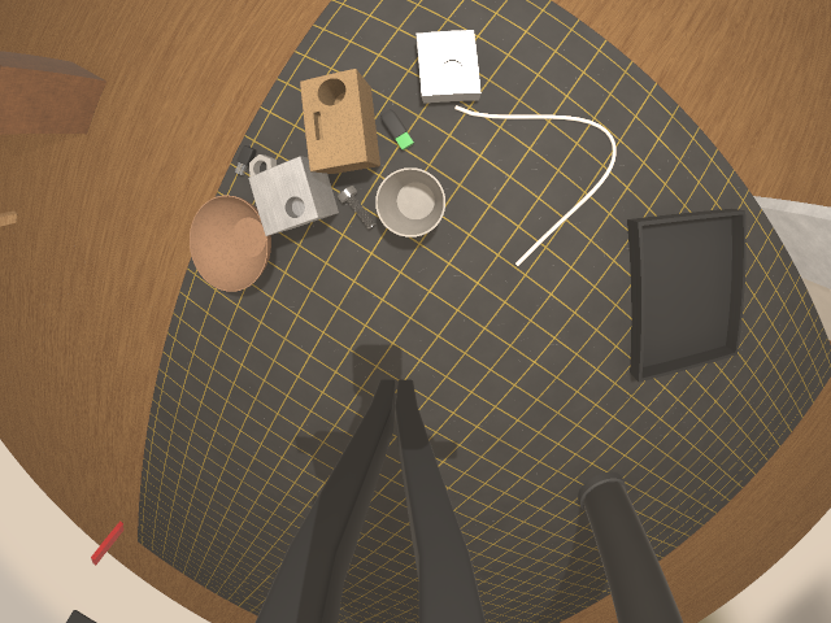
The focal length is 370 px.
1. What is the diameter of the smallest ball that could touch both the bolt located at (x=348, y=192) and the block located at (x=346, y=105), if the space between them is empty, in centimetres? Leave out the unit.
1.9
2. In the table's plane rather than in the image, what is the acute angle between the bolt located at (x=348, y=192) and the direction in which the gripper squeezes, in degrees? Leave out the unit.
54
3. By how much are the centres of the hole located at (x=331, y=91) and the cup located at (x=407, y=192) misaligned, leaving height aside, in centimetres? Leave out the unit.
14.5
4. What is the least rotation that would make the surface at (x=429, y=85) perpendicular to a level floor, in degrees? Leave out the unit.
90
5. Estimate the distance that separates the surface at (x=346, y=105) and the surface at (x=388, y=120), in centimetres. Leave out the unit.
7.2
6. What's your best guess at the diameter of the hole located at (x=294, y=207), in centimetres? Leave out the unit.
2.3
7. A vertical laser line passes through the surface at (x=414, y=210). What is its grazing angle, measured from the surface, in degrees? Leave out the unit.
89
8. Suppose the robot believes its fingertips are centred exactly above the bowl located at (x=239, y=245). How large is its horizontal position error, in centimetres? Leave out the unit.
24.7
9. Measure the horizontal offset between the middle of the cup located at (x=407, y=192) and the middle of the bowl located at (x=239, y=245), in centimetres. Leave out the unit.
23.0
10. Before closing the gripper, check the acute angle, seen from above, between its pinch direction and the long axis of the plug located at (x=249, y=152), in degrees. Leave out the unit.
60
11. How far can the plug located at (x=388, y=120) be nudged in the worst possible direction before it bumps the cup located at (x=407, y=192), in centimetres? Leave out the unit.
3.8
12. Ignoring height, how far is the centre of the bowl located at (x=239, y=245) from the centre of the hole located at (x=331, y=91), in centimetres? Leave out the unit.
21.7
